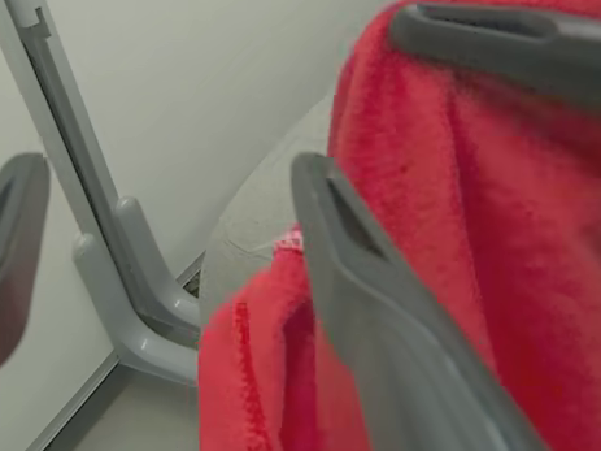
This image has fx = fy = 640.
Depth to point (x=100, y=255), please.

30.4 in

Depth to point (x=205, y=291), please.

21.6 in

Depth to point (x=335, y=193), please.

3.8 in

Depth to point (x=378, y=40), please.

5.5 in

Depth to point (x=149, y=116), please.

32.4 in

